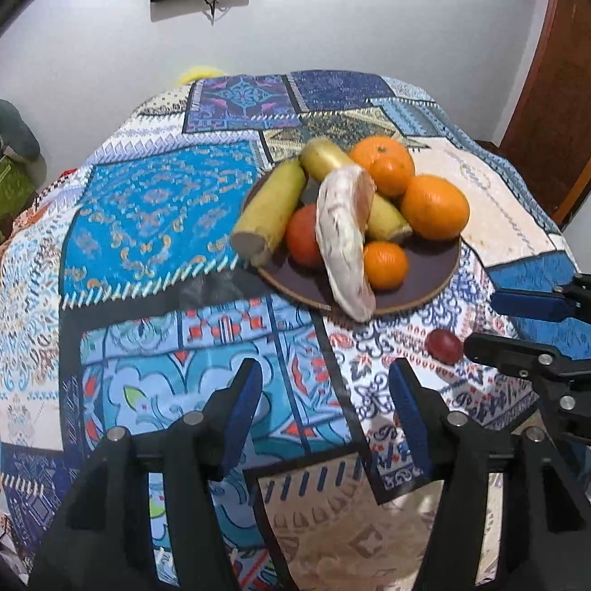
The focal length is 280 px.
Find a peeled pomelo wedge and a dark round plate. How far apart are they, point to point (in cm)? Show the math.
Peeled pomelo wedge: pixel (344, 236), depth ≈ 15.4 cm
Dark round plate: pixel (435, 278), depth ≈ 21.1 cm
Offset in the image plane ≈ 7.9 cm
Depth offset = 21.1 − 15.4 = 5.7 cm
Distance = √(offset in the image plane² + depth offset²) = √(7.9² + 5.7²) = 9.7 cm
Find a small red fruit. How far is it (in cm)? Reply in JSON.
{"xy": [445, 346], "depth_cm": 17.5}
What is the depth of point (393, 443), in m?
0.145
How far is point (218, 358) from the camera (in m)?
0.171
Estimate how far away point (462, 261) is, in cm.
23.8
